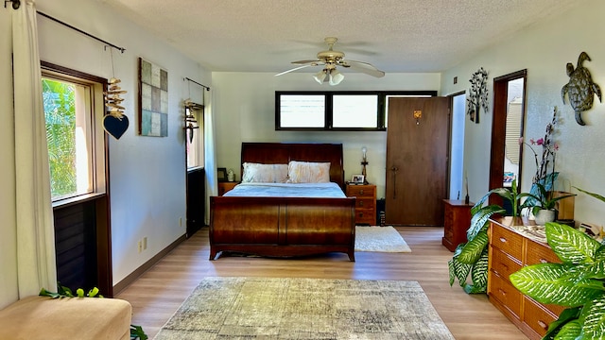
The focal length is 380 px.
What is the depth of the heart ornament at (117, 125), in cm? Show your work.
Edges: (102, 125), (129, 125)
Real size: about 21.0 cm
Size in pixels = 129 - 102 = 27 px
Depth = focal length * real size / size in pixels = 380 * 21.0 / 27 = 295.6 cm
